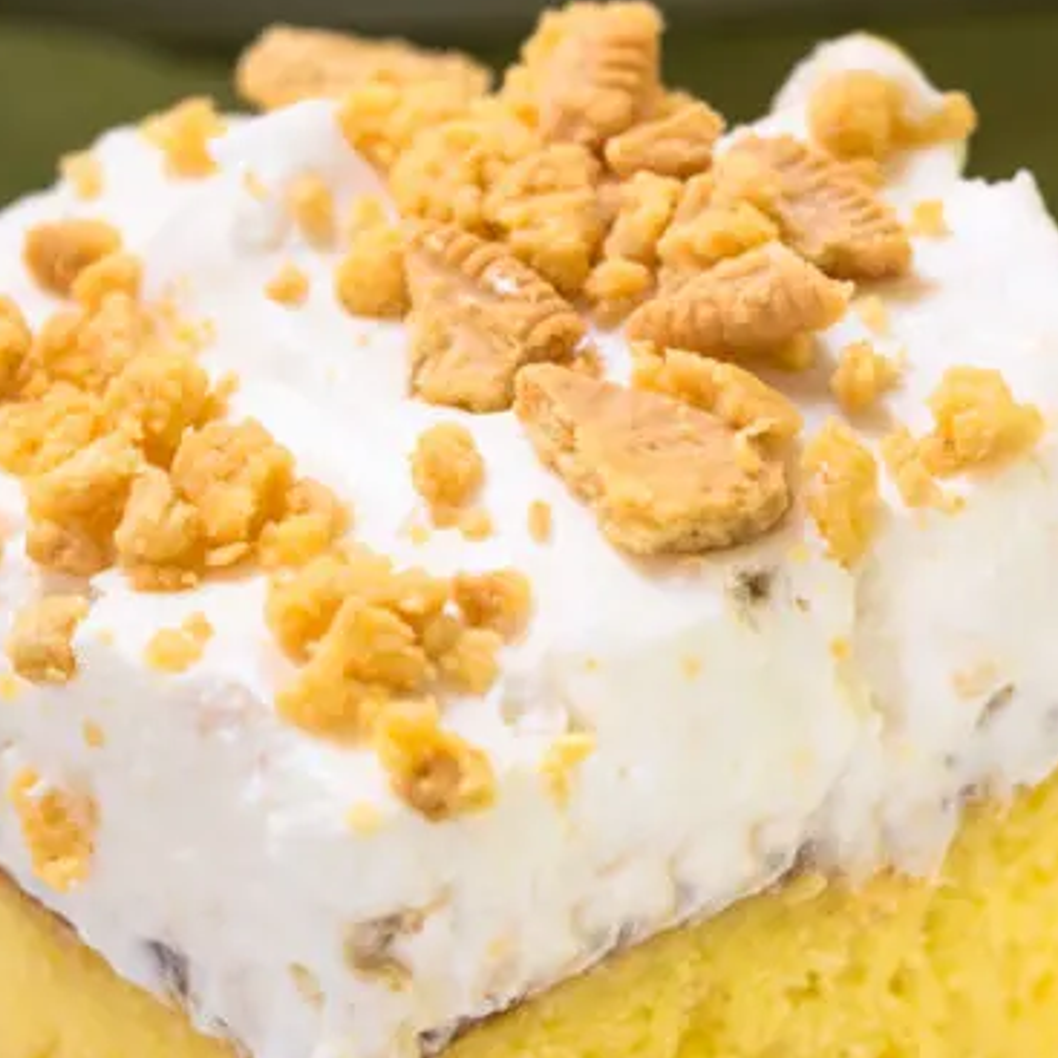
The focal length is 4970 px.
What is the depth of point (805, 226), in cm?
38.7
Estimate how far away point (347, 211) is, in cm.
39.8
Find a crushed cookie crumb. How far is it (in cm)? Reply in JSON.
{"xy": [655, 456], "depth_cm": 36.4}
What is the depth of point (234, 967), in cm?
36.3
